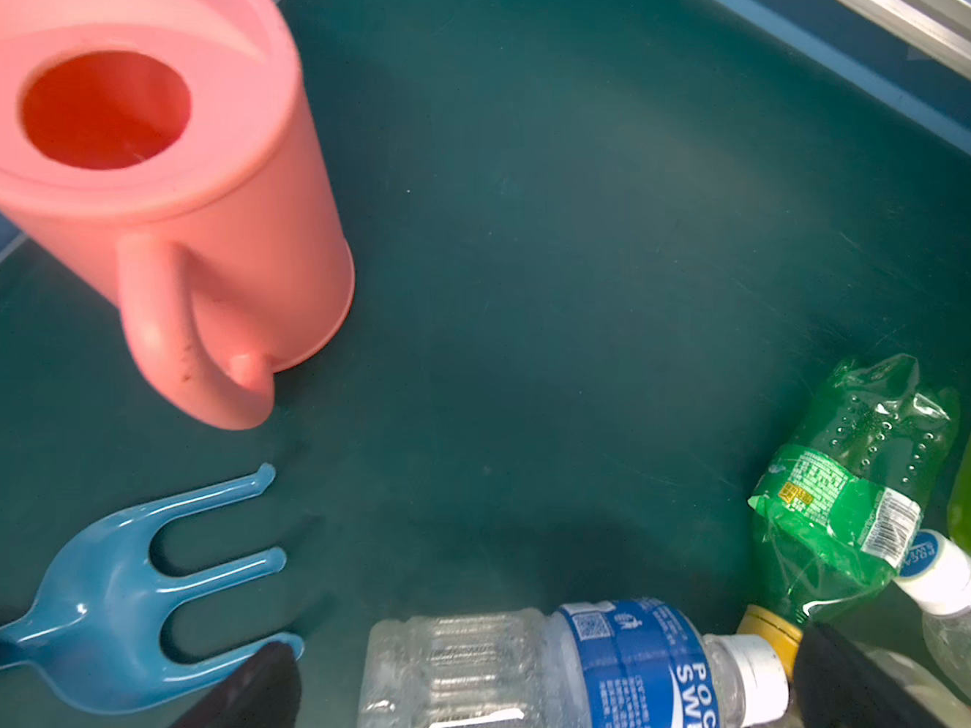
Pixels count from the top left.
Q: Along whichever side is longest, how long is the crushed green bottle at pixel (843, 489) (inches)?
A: It's 5.2 in long.
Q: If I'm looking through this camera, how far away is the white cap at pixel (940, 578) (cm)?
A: 22.1 cm, roughly.
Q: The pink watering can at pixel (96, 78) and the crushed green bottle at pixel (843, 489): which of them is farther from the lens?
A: My answer is the crushed green bottle.
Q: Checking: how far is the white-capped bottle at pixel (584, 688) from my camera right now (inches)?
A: I'd estimate 6.5 in.
